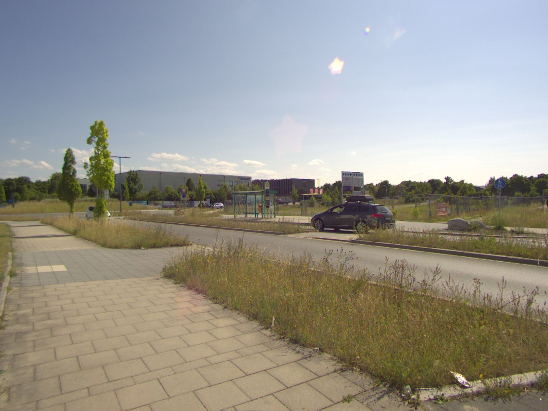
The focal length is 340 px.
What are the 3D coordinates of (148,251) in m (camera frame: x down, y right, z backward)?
(1.44, -4.13, -10.81)

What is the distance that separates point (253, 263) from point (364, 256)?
3.44 metres

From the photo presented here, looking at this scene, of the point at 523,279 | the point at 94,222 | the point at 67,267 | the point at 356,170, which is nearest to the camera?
the point at 523,279

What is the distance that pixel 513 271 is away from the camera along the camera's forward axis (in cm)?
746

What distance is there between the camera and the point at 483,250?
9.61 metres

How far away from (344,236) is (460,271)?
589cm

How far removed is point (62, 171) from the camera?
26446mm

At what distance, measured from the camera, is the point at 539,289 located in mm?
6185

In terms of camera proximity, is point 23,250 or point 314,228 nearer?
point 23,250

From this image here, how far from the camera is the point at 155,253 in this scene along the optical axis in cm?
1032

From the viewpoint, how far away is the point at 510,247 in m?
9.45

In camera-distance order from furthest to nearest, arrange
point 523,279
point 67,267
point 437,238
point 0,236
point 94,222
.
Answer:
point 94,222 → point 0,236 → point 437,238 → point 67,267 → point 523,279

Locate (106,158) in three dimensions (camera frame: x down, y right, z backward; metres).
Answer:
(-2.50, -9.30, -18.26)

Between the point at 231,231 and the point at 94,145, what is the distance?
9026mm

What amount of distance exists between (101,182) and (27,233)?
4290 millimetres

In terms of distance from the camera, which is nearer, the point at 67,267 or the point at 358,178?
the point at 67,267

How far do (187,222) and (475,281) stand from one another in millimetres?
19739

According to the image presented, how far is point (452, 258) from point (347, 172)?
47.1 feet

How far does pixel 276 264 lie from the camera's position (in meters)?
7.65

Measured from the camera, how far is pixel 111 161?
18.7 meters

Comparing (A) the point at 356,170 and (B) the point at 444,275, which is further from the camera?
(A) the point at 356,170

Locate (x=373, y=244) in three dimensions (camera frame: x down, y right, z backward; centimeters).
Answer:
(126, 333, -1162)

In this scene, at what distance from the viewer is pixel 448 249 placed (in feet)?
32.9
